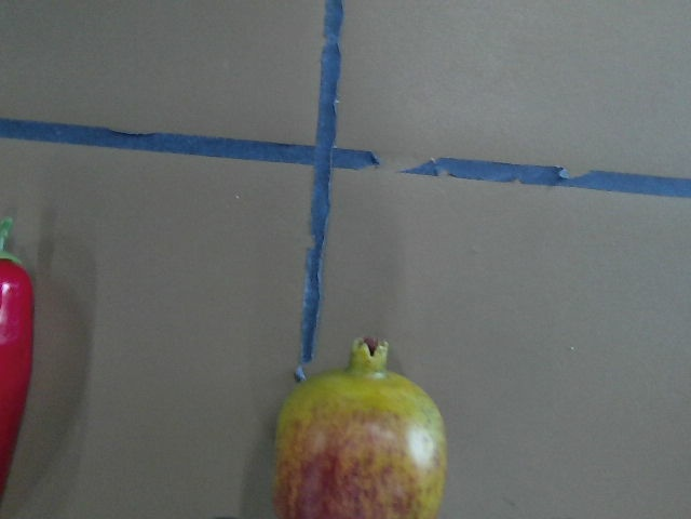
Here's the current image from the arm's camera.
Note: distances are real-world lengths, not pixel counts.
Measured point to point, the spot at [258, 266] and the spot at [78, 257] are 90 mm apart.
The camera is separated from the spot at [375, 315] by 252 mm.
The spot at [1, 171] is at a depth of 251 mm.
